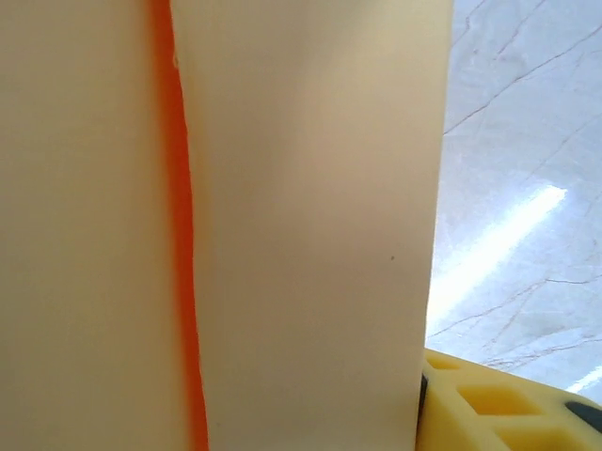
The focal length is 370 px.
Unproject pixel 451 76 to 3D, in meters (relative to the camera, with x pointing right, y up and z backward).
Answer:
(0.060, 0.058, -0.142)

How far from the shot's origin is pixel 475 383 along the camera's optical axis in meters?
0.069

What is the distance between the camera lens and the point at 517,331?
17.2cm

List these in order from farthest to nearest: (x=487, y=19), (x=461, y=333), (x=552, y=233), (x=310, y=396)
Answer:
1. (x=461, y=333)
2. (x=552, y=233)
3. (x=487, y=19)
4. (x=310, y=396)

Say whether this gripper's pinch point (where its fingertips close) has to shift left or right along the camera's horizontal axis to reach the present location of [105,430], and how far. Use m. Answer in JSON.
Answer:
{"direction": "left", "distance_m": 0.032}

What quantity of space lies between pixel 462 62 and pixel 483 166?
4.2 centimetres

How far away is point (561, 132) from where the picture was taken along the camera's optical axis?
0.464ft

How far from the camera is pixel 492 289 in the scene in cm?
16.7

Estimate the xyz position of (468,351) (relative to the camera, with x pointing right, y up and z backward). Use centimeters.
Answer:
(8.4, -6.1, -18.0)

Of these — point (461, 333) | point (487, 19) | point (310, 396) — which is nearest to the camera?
point (310, 396)

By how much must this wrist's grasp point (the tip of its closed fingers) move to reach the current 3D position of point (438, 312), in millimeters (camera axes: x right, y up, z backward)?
(66, -6, -83)

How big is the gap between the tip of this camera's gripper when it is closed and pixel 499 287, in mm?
117

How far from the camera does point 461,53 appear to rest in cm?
13.9

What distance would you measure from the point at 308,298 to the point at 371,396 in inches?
0.87

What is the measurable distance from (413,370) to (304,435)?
0.075 feet

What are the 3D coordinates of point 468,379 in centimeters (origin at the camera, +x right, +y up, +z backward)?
(3.3, -2.9, -7.1)

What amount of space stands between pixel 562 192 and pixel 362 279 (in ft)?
0.434

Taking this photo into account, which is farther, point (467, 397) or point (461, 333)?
point (461, 333)

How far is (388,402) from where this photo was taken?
0.066 m

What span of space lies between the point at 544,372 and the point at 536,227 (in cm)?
7.5

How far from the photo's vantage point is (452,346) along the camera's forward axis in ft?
0.591

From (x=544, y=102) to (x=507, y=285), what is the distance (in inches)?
3.07

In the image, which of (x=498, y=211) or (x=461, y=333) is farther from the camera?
(x=461, y=333)

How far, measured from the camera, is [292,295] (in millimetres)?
61

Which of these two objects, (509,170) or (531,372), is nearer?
(509,170)

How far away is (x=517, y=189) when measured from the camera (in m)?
0.151

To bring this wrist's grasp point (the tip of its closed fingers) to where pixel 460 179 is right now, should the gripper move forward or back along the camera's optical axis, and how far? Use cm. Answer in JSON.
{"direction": "forward", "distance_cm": 6.1}
